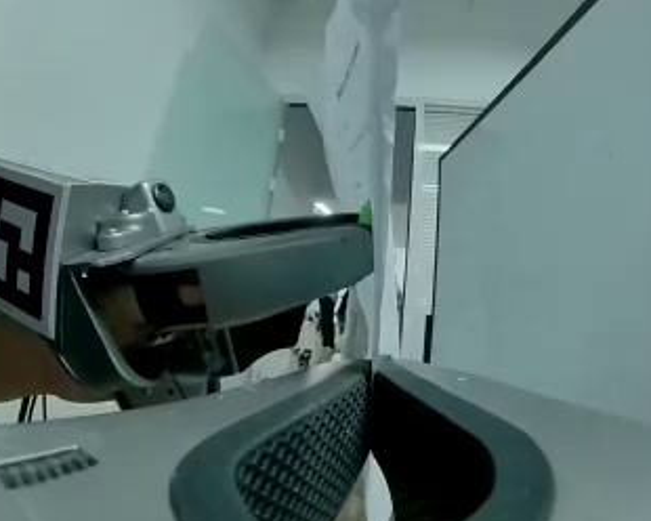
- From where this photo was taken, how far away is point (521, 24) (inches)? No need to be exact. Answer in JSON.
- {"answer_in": 60}
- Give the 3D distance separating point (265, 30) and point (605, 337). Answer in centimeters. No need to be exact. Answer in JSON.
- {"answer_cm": 253}
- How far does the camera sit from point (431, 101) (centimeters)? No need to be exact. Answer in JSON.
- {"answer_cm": 170}
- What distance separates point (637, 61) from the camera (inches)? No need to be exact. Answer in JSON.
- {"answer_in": 9}
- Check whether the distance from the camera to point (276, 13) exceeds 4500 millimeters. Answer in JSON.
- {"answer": false}
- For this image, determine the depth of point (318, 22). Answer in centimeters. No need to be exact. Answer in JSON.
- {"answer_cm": 191}
